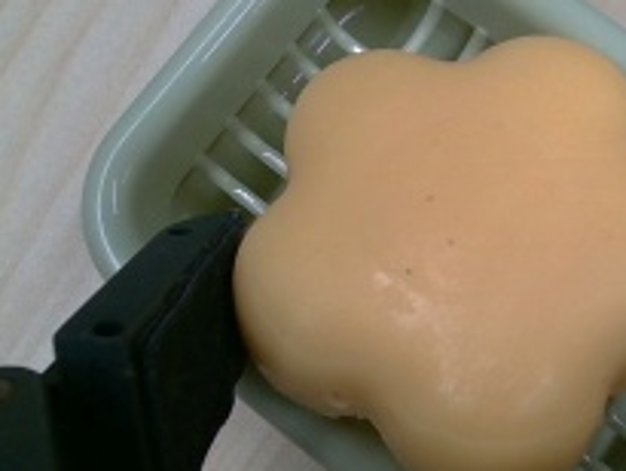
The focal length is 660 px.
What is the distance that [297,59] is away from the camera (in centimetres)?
12.7

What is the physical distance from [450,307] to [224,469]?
0.081 metres

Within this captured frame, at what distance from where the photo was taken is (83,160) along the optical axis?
152 mm

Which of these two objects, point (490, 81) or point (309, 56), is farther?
point (309, 56)

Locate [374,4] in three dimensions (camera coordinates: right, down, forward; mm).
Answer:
(12, -44, 128)

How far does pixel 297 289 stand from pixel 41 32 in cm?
11.1

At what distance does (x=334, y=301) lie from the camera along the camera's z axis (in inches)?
3.02

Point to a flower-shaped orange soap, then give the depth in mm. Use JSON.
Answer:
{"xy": [480, 258], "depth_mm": 75}

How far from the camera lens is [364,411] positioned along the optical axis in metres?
0.079

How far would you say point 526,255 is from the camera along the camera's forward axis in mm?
75

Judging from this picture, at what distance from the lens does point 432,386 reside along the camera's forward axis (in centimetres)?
7.0

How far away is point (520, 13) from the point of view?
0.113 m

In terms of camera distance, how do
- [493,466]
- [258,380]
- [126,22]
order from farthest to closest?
[126,22]
[258,380]
[493,466]

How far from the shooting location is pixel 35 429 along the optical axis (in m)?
0.067

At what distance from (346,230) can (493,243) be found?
1.8cm

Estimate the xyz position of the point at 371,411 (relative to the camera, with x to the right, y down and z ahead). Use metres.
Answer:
(0.007, 0.021, 0.077)

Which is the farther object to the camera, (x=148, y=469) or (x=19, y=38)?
(x=19, y=38)

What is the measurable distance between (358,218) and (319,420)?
3.8cm

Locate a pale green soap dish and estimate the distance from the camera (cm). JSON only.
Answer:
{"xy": [236, 74], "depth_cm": 12.1}
